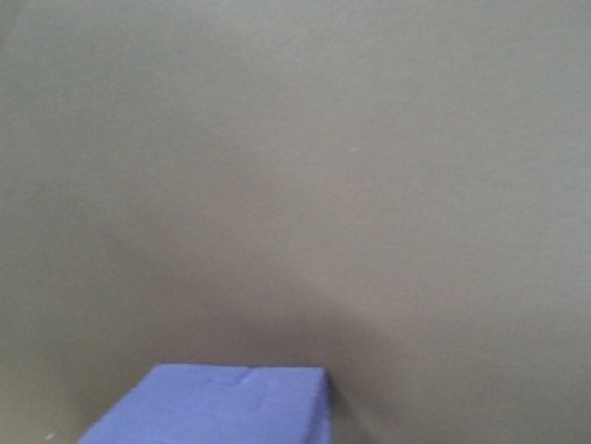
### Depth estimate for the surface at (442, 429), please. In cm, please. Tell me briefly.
The depth of the surface at (442, 429) is 19.1 centimetres.

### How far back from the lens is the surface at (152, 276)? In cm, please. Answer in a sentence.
Measured from the camera, the surface at (152, 276) is 20.2 centimetres away.

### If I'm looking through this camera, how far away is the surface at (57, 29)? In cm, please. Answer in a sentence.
Along the camera's viewing axis, the surface at (57, 29) is 19.8 centimetres out.

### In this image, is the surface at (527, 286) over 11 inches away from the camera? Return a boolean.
False

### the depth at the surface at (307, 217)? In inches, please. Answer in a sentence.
Measured from the camera, the surface at (307, 217) is 7.5 inches away.

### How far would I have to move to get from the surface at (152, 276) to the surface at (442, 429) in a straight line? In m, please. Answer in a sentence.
A straight line from the surface at (152, 276) to the surface at (442, 429) would be 0.112 metres long.

